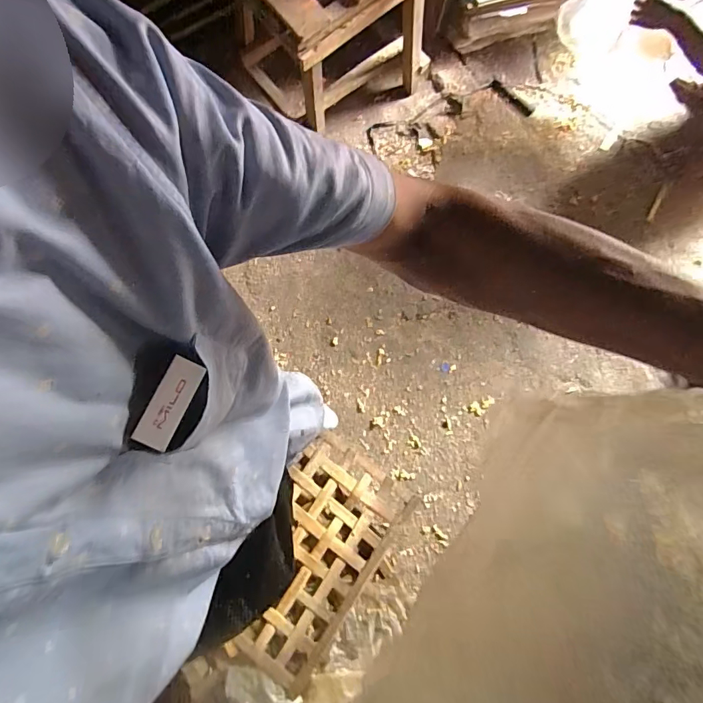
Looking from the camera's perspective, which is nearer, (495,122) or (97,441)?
(97,441)

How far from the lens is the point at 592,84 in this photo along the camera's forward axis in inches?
63.56

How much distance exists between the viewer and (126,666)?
12.63 inches

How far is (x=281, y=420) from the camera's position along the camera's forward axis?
18.41 inches

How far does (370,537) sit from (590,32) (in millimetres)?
1693

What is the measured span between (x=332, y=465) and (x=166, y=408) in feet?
3.263

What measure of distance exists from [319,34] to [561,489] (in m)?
1.196

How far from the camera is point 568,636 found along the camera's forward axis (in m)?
0.506

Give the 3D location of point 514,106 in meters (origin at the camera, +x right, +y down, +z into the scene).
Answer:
(0.605, -0.942, 1.698)

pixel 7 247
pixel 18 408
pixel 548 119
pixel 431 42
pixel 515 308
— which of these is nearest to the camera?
pixel 7 247

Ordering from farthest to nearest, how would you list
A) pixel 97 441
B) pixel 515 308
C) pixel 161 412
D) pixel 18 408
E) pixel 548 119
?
pixel 548 119 → pixel 515 308 → pixel 161 412 → pixel 97 441 → pixel 18 408

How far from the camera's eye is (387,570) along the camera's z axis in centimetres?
120.0

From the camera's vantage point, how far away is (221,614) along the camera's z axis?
0.497 meters

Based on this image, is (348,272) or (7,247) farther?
(348,272)

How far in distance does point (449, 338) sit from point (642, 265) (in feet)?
4.274

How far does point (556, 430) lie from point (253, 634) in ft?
3.036

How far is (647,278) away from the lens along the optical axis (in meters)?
0.280

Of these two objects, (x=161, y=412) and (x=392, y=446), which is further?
(x=392, y=446)

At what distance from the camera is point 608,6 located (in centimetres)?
135.4

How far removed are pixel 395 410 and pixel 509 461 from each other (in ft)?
2.973

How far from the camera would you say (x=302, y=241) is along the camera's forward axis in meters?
0.259

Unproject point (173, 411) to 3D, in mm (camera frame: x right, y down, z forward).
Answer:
(-102, 32, 251)

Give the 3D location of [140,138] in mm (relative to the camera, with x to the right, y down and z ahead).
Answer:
(-90, -91, 173)
